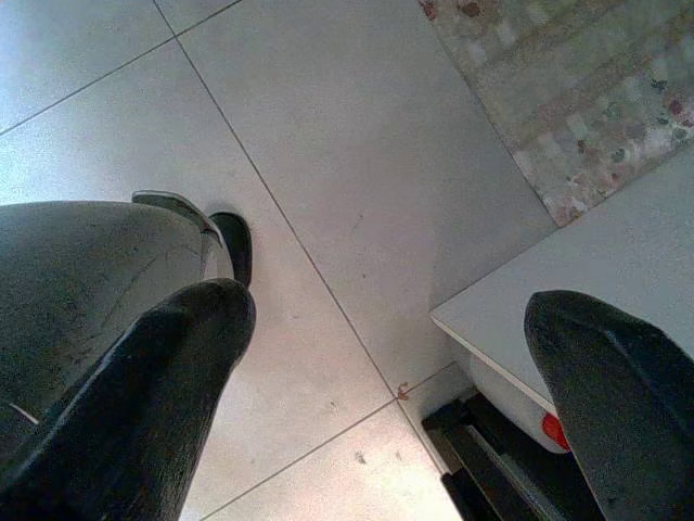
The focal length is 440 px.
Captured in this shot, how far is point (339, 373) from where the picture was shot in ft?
2.098

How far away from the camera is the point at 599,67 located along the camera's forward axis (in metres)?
0.630

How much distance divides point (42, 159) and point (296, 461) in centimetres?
54.1

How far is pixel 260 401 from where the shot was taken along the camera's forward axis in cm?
63.0

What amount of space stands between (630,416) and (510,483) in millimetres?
486

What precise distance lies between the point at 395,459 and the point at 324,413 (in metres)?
0.137

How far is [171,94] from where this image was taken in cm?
56.6

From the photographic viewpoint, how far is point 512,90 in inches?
24.36

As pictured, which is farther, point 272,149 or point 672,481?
point 272,149

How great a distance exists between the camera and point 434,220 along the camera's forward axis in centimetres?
62.7

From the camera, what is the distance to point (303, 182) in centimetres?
59.9

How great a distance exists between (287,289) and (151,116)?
11.36 inches

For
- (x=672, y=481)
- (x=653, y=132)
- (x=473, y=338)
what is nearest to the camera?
(x=672, y=481)

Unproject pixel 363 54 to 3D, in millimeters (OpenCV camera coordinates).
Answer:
(22, -271, 588)

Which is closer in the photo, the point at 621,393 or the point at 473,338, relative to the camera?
the point at 621,393

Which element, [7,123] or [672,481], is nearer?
[672,481]

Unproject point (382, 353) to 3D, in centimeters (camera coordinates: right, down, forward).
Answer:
(5.1, 14.2, 64.3)

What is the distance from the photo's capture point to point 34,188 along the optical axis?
0.562m

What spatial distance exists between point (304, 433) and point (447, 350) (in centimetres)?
24.5

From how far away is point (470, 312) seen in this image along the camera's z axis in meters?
0.576

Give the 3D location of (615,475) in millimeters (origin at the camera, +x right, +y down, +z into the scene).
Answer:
(45, 37, 74)

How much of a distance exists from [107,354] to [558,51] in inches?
28.21

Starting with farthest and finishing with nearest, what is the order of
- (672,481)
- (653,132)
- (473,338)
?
1. (653,132)
2. (473,338)
3. (672,481)
